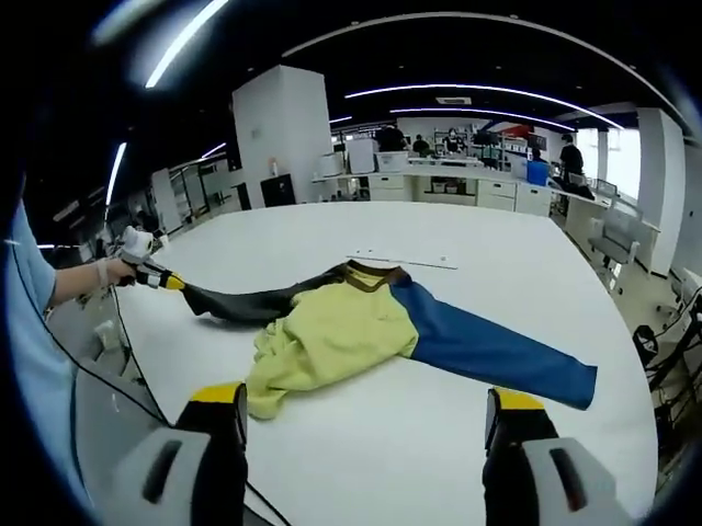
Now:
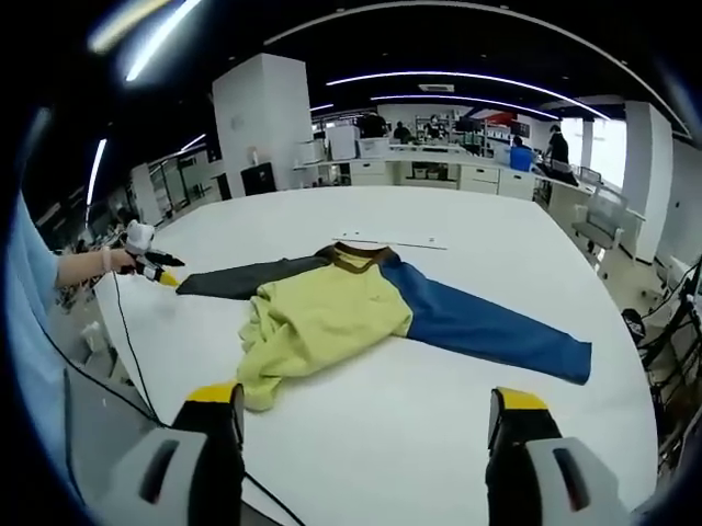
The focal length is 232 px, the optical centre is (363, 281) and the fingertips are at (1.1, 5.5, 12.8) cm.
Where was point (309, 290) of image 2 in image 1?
[320, 308]
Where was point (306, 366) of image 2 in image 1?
[311, 381]
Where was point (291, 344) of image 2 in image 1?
[298, 360]
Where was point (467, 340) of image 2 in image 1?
[471, 362]
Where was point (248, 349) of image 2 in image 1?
[258, 359]
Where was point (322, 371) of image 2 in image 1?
[326, 387]
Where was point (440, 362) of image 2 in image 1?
[443, 383]
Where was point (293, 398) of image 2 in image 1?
[297, 410]
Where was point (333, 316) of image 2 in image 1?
[341, 334]
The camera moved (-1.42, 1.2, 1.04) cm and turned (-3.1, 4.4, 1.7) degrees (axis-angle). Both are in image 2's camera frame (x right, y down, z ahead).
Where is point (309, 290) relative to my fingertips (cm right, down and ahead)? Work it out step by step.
Match in image 1: (320, 308)
Lens distortion: small
Without the rotation = (320, 308) rotated by (3.1, -4.4, -1.7) degrees = (302, 297)
Disparity in x = 302 − 309 = -7 px, too small to triangulate
Estimated depth ≈ 36.2 cm
Right of the camera = (x − centre x) × depth / focal length = (309 − 363) × 36.2 / 232 = -8.4 cm
Down from the camera = (y − centre y) × depth / focal length = (290 − 281) × 36.2 / 232 = 1.4 cm
Offset = (right, down, depth) − fingertips = (-8.4, 1.4, 36.2) − (1.1, 5.5, 12.8) = (-9.5, -4.1, 23.4) cm
Between the fingers? no
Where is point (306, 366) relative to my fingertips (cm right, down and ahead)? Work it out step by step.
Match in image 1: (311, 381)
Lens distortion: small
Without the rotation = (311, 381) rotated by (3.1, -4.4, -1.7) degrees = (296, 370)
Disparity in x = 296 − 306 = -10 px
Pixels from centre = 296 − 363 = -67 px
Depth = (focal length × move right − pixels from centre × move ahead) / disparity = (232 × (-1.42) − (-67) × 1.04) / (-10) = (-329.44 − (-69.68)) / (-10) = -259.76 / (-10) = 26.0 cm
Right of the camera ≈ -6.8 cm
Down from the camera ≈ 10.2 cm
Offset = (right, down, depth) − fingertips = (-6.8, 10.2, 26.0) − (1.1, 5.5, 12.8) = (-7.9, 4.7, 13.2) cm
Between the fingers? no
